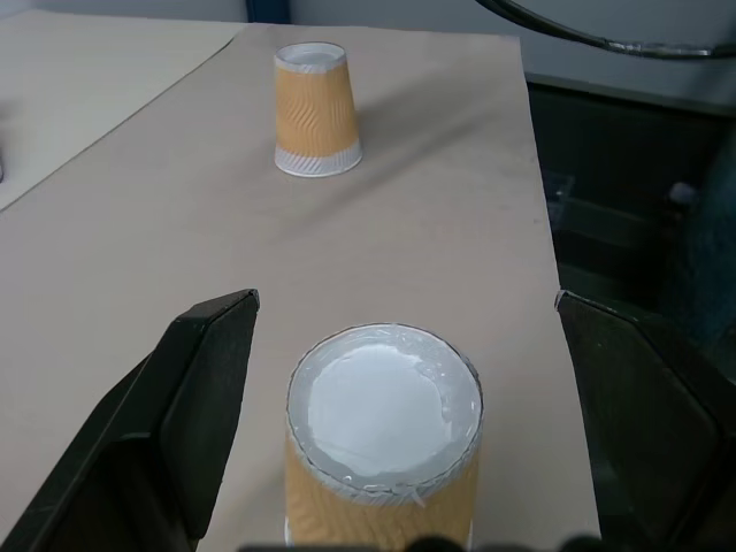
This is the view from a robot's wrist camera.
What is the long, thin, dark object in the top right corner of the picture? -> It is a black cable.
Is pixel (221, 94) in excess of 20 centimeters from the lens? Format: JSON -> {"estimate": true}
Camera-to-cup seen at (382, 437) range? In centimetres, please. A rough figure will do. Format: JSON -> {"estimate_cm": 11}
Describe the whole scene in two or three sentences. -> Two upside-down paper cups with tan ridged sides and white ends stand on a pale, flat surface. One is close to the camera between two dark gripper fingers, and the other is farther back. A dark cable crosses the upper right, above a dark area beyond the edge of the surface.
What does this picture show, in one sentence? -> A robot gripper's view of a pale tabletop with two overturned paper cups, one of them between its dark fingers.
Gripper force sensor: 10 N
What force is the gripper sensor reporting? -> The gripper sensor is reporting 10 N.
